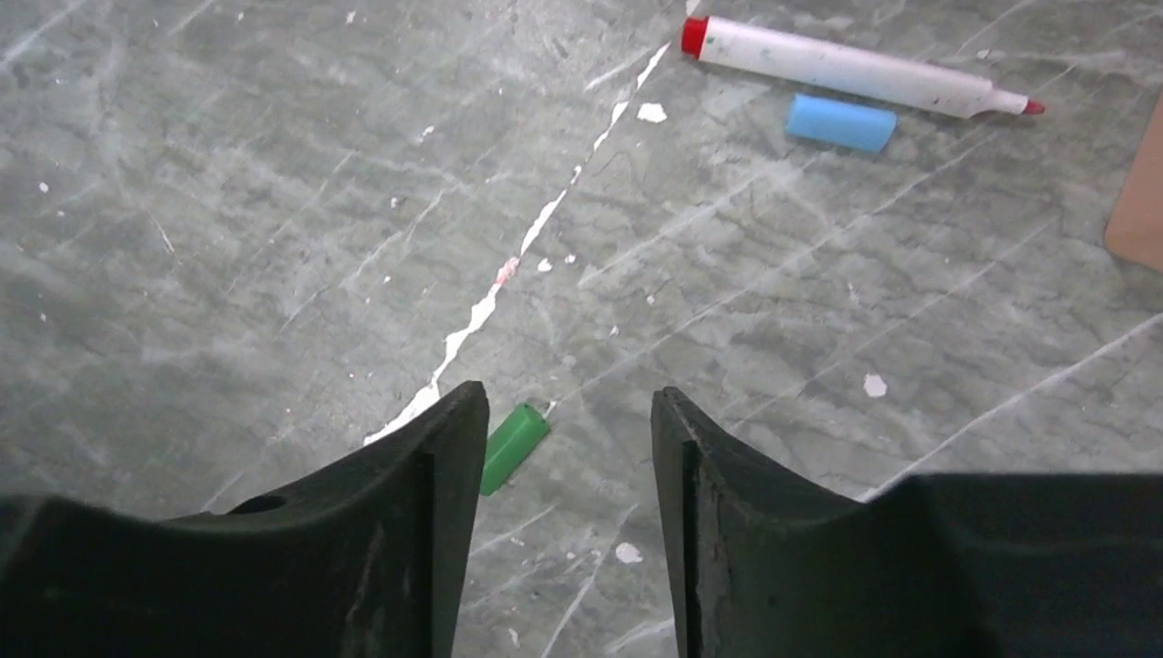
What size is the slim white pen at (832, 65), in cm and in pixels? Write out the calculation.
True size ≈ 11.2 cm
Edge pixels: (683, 33), (1043, 112)
Size in the image = √((1043 − 683)² + (112 − 33)²) = 369 px
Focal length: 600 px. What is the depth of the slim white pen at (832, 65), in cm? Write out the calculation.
Distance = focal length × true size / size in the image = 600 × 11.2 / 369 = 18.2 cm
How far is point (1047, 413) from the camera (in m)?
0.184
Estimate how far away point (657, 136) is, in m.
0.191
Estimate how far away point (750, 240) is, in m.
0.190
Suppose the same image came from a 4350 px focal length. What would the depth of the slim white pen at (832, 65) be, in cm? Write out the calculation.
Distance = focal length × true size / size in the image = 4350 × 11.2 / 369 = 132.0 cm
